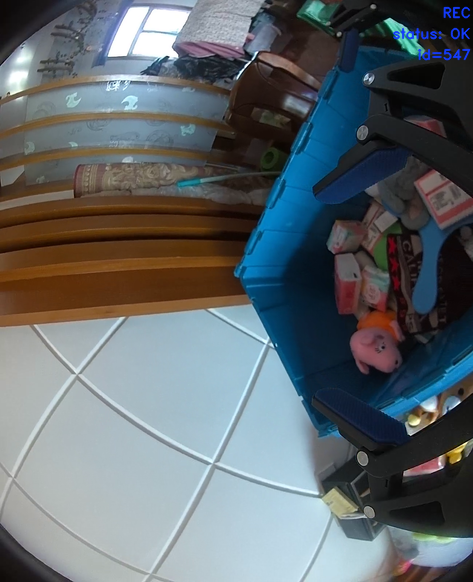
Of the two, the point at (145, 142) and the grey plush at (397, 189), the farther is the point at (145, 142).
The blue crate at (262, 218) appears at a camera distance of 42 cm.
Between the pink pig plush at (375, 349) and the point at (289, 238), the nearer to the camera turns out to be the pink pig plush at (375, 349).
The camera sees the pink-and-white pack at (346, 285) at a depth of 44 cm.
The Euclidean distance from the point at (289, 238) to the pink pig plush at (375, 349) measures 29 cm.
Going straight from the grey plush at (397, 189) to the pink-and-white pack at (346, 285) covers 23 cm.
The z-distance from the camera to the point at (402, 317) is 38 cm.
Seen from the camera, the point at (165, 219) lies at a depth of 71 cm.
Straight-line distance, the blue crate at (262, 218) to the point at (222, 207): 54 cm.
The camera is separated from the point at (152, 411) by 48 cm.
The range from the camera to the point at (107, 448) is 37 cm.
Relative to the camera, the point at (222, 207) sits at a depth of 89 cm.
